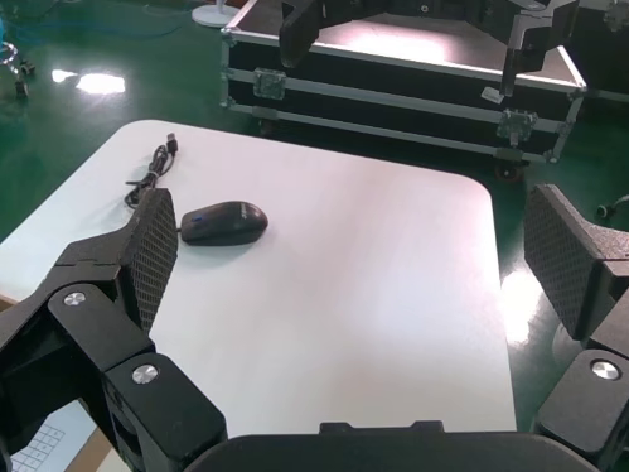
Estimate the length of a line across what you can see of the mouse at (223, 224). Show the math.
Actual span ~ 4.9 cm
Edge pixels: (223, 203), (223, 245)
Span in pixels = 245 - 203 = 42 px
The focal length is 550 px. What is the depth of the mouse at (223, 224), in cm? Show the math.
Depth = focal length * actual span / span in pixels = 550 * 4.9 / 42 = 64.2 cm
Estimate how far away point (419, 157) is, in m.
1.942
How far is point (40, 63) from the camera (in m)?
2.299
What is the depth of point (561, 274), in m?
0.135
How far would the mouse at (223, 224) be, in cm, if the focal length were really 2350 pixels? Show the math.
Depth = focal length * actual span / span in pixels = 2350 * 4.9 / 42 = 274.2 cm
